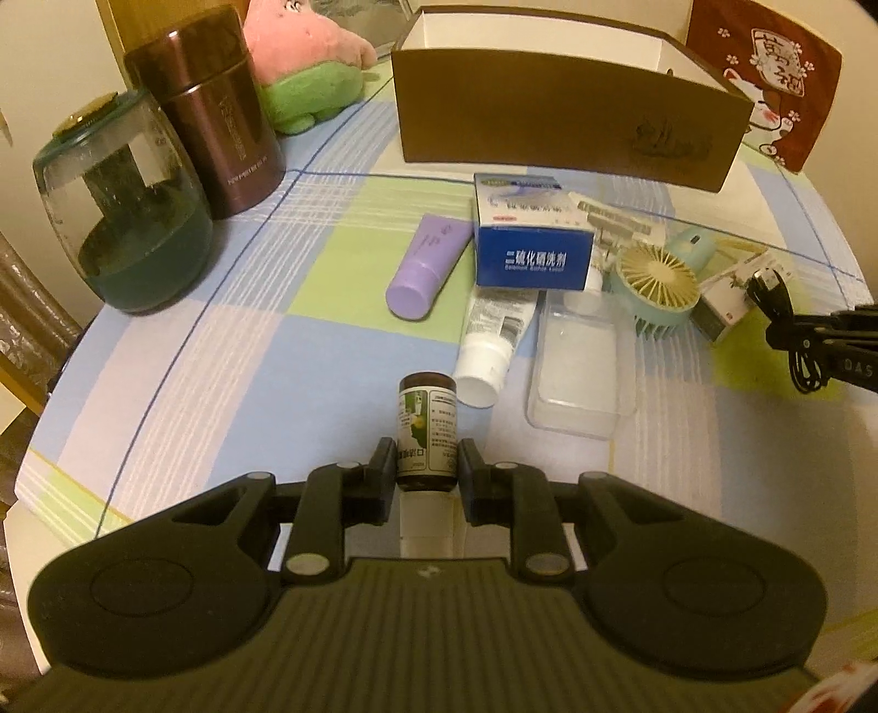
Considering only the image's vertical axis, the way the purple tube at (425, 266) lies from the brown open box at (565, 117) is down.
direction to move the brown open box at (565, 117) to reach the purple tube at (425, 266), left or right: left
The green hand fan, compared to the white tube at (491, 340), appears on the right side in the image.
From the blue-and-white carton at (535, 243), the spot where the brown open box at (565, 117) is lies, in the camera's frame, 2 inches right, 6 inches up and 4 inches forward.
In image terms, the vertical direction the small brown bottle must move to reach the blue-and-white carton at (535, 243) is up.
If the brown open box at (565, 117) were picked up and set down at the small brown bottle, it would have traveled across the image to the left.
